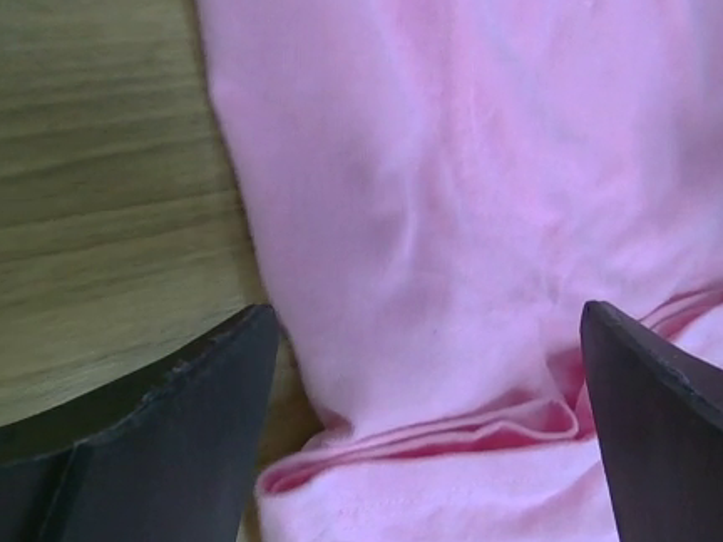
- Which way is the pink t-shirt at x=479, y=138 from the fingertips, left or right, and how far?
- Right by 1.7cm
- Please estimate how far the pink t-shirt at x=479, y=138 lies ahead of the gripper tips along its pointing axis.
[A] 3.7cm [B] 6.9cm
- [B] 6.9cm
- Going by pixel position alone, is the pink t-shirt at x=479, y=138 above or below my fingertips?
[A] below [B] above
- [B] above
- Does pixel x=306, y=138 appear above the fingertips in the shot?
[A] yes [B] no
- [A] yes
